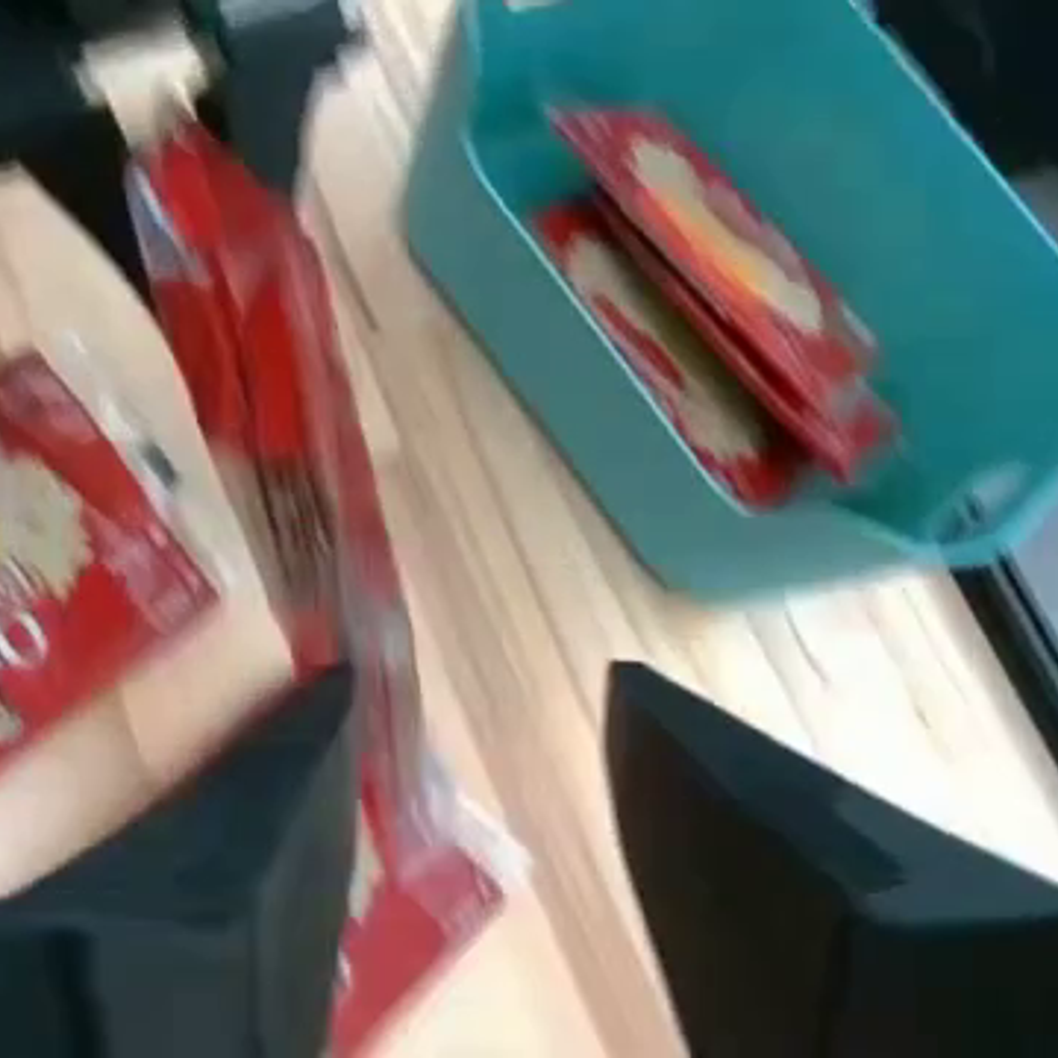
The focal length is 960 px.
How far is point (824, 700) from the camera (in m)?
0.41
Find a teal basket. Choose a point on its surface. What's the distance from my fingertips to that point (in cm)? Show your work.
Where the fingertips would meet: pixel (496, 695), depth ≈ 10.9 cm
Teal basket: pixel (777, 77), depth ≈ 42.2 cm
Forward = object depth - fingertip depth = 42.2 - 10.9 = 31.3 cm
Right of the fingertips ≈ 15.6 cm
Down from the fingertips ≈ -22.0 cm
Total distance = sqrt(forward^2 + right^2 + down^2) = sqrt(31.3^2 + 15.6^2 + (-22.0)^2) = 41.3 cm
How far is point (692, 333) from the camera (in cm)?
40.8
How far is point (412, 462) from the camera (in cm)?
38.4
